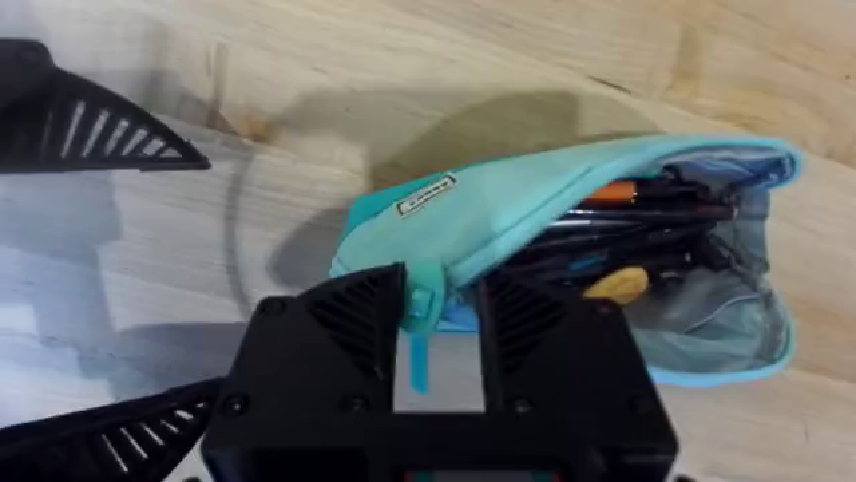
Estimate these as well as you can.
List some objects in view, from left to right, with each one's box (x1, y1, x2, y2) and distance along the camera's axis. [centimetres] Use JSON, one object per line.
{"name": "black pen", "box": [547, 216, 637, 232], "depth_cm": 25.7}
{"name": "black pen", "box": [554, 205, 737, 224], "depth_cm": 25.5}
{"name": "yellow eraser", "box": [583, 266, 649, 304], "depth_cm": 27.5}
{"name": "orange marker", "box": [586, 181, 637, 202], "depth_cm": 25.3}

